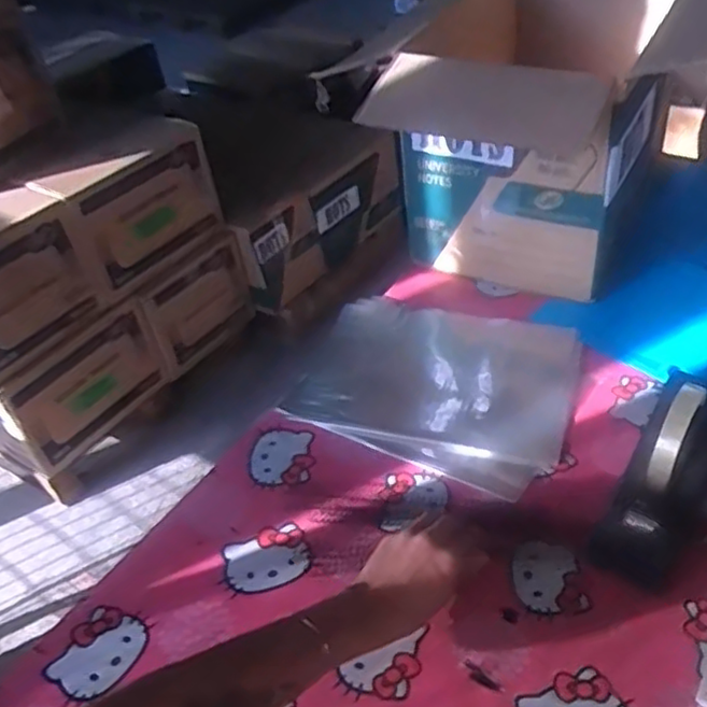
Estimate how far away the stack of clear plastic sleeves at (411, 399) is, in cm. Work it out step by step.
Endpoints: (327, 336), (567, 429)
True size: about 30.9 cm
Apparent size = sqrt((567 - 327)^2 + (429 - 336)^2) = 257 px
Focal length: about 720 px
Depth = focal length * true size / apparent size = 720 * 30.9 / 257 = 86.6 cm
